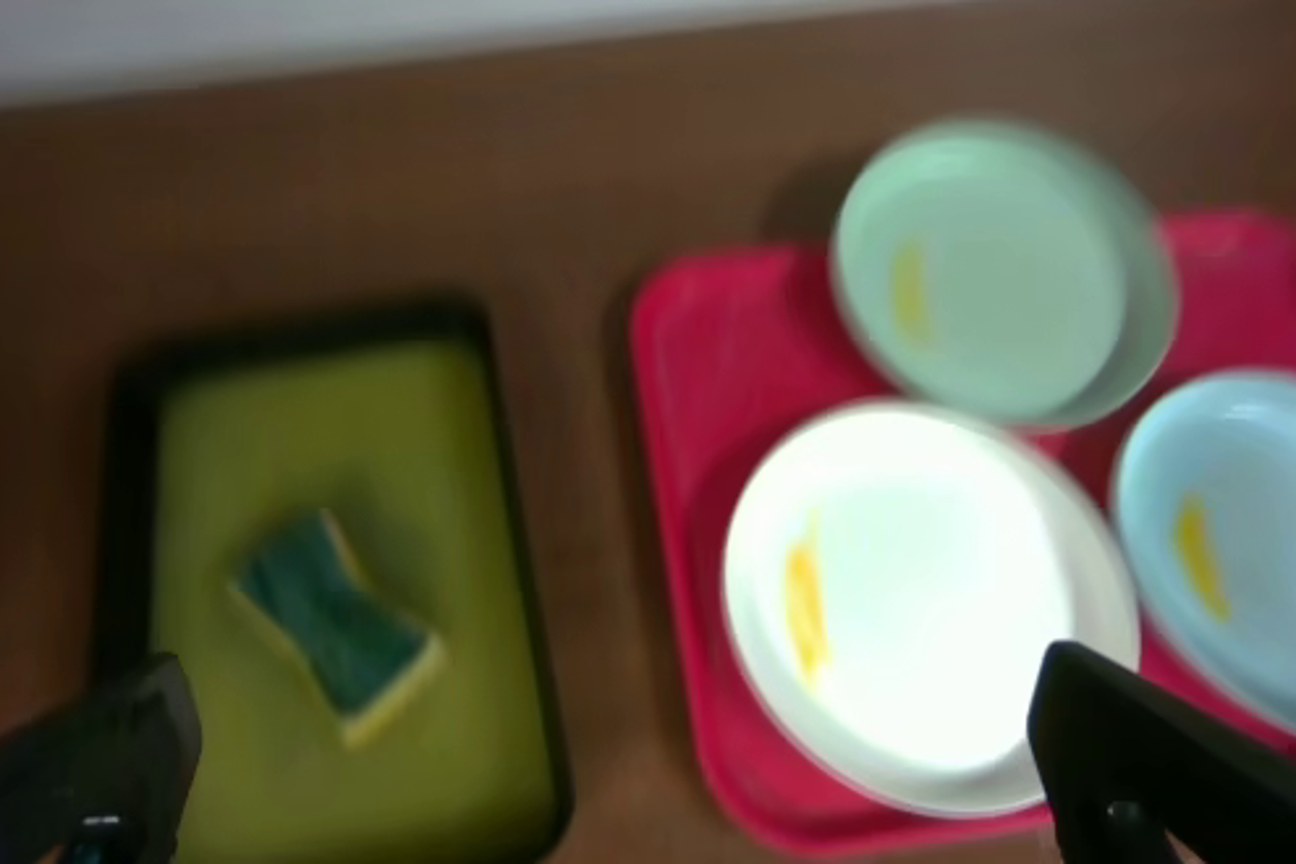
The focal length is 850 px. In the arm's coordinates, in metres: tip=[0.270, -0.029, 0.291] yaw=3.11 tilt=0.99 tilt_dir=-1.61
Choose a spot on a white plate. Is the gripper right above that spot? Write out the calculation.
White plate: pixel (970, 566)
Going straight down, the gripper lands at: (603, 842)
Error right in the picture ≈ 0.174 m
Error up in the picture ≈ 0.121 m
Picture right, in the arm's axes = (cos(yaw), sin(yaw)) = (cos(3.11), sin(3.11)) = (-1.000, 0.032)
Picture up, in the arm's axes = (-sin(yaw), cos(yaw)) = (-0.032, -1.000)
Move = error right · picture right + error up · picture up = 0.174 · (-1.000, 0.032) + 0.121 · (-0.032, -1.000) = (-0.178, -0.115) m
New position = tip + move = (0.270, -0.029) + (-0.178, -0.115) = (0.092, -0.144) m
Distance to move = √((-0.178)² + (-0.115)²) = 0.212 m
Lined up (within 0.02 m)? 0.212 ≥ 0.02, so no
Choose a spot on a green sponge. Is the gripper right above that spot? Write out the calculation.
Green sponge: pixel (365, 650)
Going straight down, the gripper lands at: (603, 842)
Error right in the picture ≈ -0.104 m
Error up in the picture ≈ 0.070 m
Picture right, in the arm's axes = (cos(yaw), sin(yaw)) = (cos(3.11), sin(3.11)) = (-1.000, 0.032)
Picture up, in the arm's axes = (-sin(yaw), cos(yaw)) = (-0.032, -1.000)
Move = error right · picture right + error up · picture up = -0.104 · (-1.000, 0.032) + 0.070 · (-0.032, -1.000) = (0.102, -0.073) m
New position = tip + move = (0.270, -0.029) + (0.102, -0.073) = (0.372, -0.102) m
Distance to move = √(0.102² + (-0.073)²) = 0.125 m
Lined up (within 0.02 m)? 0.125 ≥ 0.02, so no
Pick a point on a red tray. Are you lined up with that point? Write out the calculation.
Red tray: pixel (742, 352)
Going straight down, the gripper lands at: (603, 842)
Error right in the picture ≈ 0.070 m
Error up in the picture ≈ 0.241 m
Picture right, in the arm's axes = (cos(yaw), sin(yaw)) = (cos(3.11), sin(3.11)) = (-1.000, 0.032)
Picture up, in the arm's axes = (-sin(yaw), cos(yaw)) = (-0.032, -1.000)
Move = error right · picture right + error up · picture up = 0.070 · (-1.000, 0.032) + 0.241 · (-0.032, -1.000) = (-0.078, -0.239) m
New position = tip + move = (0.270, -0.029) + (-0.078, -0.239) = (0.192, -0.268) m
Distance to move = √((-0.078)² + (-0.239)²) = 0.251 m
Lined up (within 0.02 m)? 0.251 ≥ 0.02, so no
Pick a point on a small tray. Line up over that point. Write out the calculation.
Small tray: pixel (331, 409)
Going straight down, the gripper lands at: (603, 842)
Error right in the picture ≈ -0.147 m
Error up in the picture ≈ 0.199 m
Picture right, in the arm's axes = (cos(yaw), sin(yaw)) = (cos(3.11), sin(3.11)) = (-1.000, 0.032)
Picture up, in the arm's axes = (-sin(yaw), cos(yaw)) = (-0.032, -1.000)
Move = error right · picture right + error up · picture up = -0.147 · (-1.000, 0.032) + 0.199 · (-0.032, -1.000) = (0.141, -0.204) m
New position = tip + move = (0.270, -0.029) + (0.141, -0.204) = (0.411, -0.233) m
Distance to move = √(0.141² + (-0.204)²) = 0.248 m
Lined up before the move (within 0.02 m)? 0.248 ≥ 0.02, so no
